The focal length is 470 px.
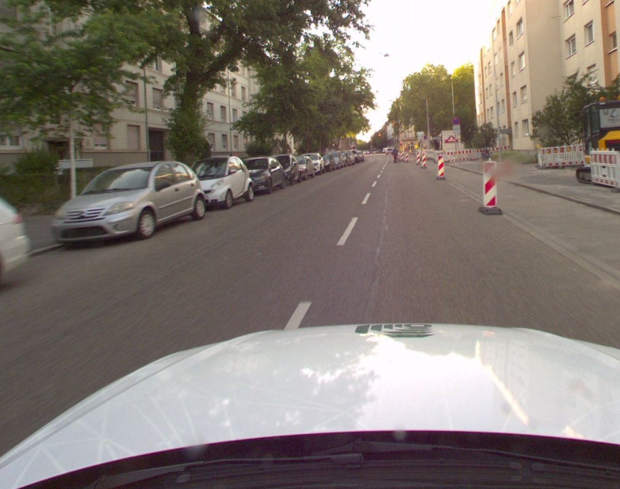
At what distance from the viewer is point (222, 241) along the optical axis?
859cm

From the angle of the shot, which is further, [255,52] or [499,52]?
[499,52]

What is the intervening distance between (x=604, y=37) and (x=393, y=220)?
23312 mm

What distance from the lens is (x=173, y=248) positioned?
8425 mm

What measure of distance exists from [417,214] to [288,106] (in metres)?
29.9

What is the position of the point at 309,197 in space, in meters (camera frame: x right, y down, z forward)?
(0.08, -1.54, 15.69)

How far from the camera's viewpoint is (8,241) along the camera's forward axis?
6.57 m

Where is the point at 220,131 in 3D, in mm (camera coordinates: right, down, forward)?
(-8975, -11653, 49536)

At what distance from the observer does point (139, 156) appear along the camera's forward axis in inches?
1369

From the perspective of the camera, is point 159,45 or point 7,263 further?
point 159,45

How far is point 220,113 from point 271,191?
111ft

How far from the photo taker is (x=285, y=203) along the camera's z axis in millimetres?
14180

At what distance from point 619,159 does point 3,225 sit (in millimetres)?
12938

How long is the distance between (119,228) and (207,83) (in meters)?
15.8

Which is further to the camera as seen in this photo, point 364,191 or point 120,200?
point 364,191

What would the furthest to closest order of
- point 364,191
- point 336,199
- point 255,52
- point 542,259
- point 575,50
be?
point 575,50, point 255,52, point 364,191, point 336,199, point 542,259

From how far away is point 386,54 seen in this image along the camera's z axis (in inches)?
1360

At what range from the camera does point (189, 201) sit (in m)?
11.7

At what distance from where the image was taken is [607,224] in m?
7.86

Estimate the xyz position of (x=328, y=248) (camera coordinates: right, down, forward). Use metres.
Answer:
(0.34, 0.04, 7.59)

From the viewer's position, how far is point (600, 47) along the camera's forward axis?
24094mm

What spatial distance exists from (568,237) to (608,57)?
23.6m

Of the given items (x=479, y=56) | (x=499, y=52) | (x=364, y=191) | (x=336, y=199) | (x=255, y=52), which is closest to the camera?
(x=336, y=199)
